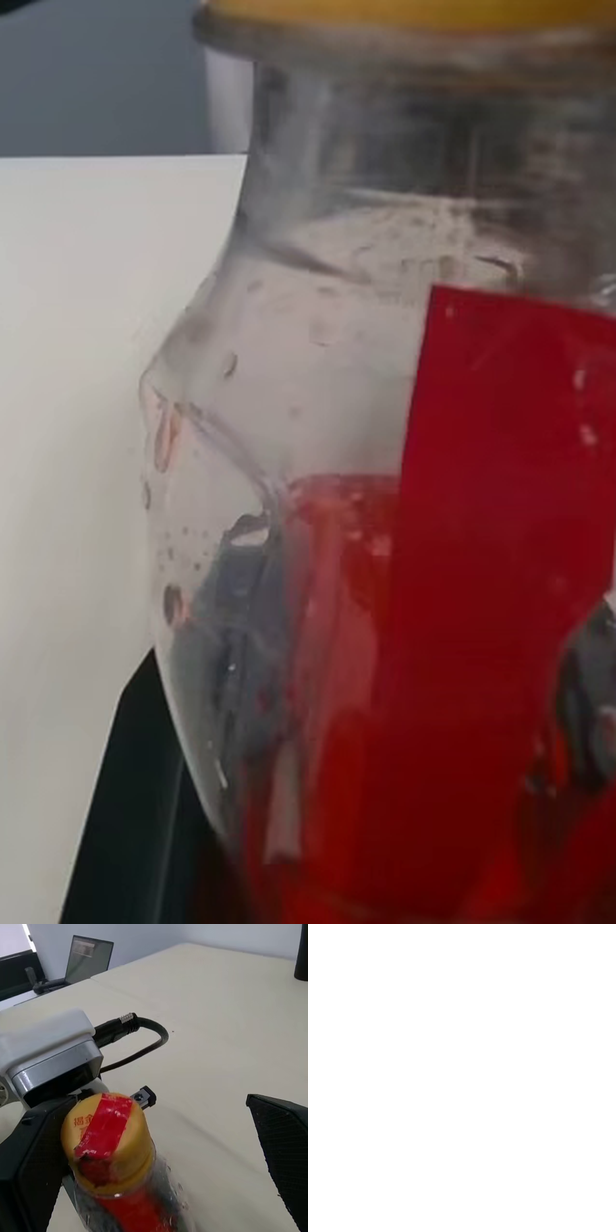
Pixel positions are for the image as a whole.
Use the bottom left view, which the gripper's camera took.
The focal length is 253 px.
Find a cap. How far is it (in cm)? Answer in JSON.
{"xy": [107, 1135], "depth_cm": 8.1}
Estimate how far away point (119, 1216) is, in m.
0.10
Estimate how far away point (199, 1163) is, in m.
0.24
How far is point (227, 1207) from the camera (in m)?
0.21
